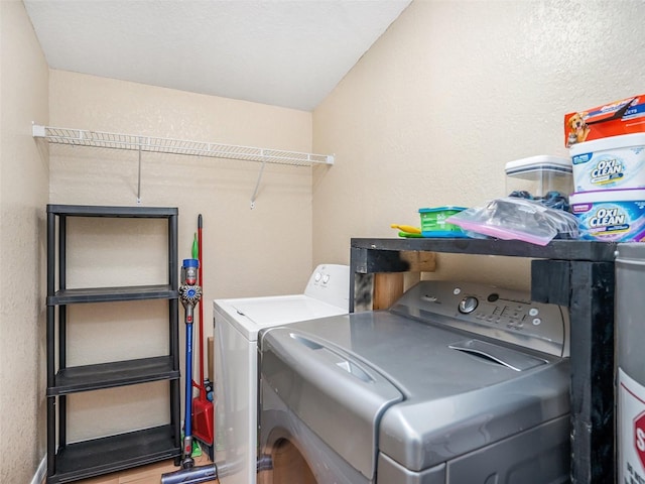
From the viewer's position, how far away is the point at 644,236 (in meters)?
0.64

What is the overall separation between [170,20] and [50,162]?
1.17m

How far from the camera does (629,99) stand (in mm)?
699

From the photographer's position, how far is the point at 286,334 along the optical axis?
3.46 feet

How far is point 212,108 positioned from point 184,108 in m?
0.19

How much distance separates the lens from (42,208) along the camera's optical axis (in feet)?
6.38

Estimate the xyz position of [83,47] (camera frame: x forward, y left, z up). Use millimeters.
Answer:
(1896, 1327, 1076)

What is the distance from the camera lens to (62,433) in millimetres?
2080

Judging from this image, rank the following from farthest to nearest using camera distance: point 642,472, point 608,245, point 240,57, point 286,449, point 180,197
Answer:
1. point 180,197
2. point 240,57
3. point 286,449
4. point 608,245
5. point 642,472

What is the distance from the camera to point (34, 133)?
1777mm

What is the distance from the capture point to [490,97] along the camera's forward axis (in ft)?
4.04

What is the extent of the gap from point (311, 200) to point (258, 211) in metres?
0.45

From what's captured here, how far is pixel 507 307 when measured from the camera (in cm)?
97

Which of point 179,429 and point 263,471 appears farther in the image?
point 179,429

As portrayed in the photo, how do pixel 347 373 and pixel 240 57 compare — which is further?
pixel 240 57

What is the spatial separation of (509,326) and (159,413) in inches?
92.5

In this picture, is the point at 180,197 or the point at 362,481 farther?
the point at 180,197

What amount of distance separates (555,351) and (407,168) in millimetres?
1046

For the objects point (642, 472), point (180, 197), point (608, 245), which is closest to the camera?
point (642, 472)

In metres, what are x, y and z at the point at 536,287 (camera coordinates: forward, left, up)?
(0.68, -0.42, -0.09)

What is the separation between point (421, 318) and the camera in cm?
118

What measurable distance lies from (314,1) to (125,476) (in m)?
2.70

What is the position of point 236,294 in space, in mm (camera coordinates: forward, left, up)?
(2549, 642, -394)
